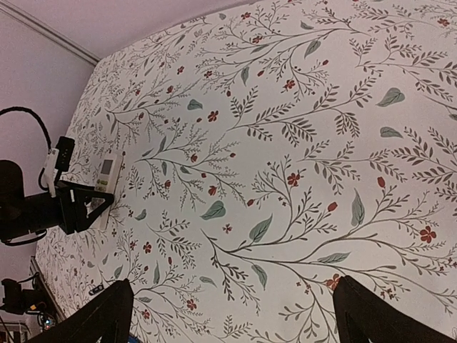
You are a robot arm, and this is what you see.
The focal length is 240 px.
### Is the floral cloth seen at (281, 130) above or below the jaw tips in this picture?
Above.

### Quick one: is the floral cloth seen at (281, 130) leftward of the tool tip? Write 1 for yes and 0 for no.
0

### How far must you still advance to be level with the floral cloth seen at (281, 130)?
Approx. 187 millimeters.

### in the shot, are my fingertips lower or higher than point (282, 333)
Higher.

